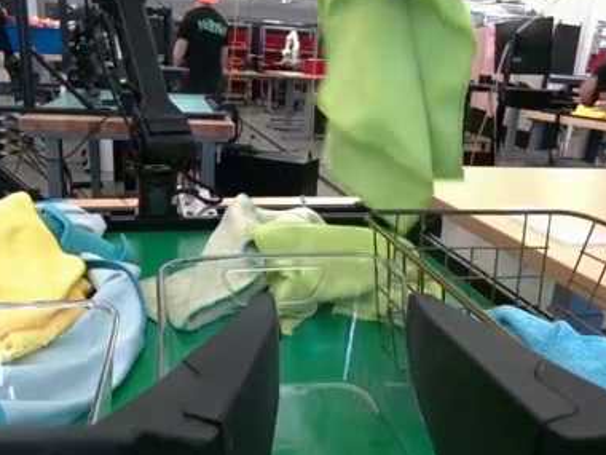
> I need the distance from the fingertips to the blue towel near x=590, y=356. (Unit: millimeters) Tell me briefly.
Roughly 268mm.
